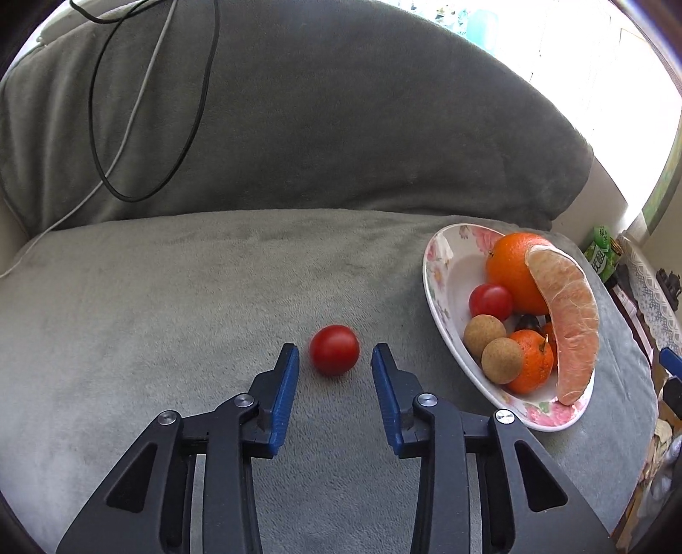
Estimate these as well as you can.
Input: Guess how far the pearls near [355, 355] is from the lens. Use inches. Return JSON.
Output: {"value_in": null}
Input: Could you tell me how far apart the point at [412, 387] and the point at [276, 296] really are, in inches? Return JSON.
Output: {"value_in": 3.9}
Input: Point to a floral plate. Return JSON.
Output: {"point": [443, 272]}
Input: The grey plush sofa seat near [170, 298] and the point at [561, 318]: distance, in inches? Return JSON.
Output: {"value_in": 9.8}
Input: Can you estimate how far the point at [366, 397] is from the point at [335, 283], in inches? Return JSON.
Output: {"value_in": 3.0}
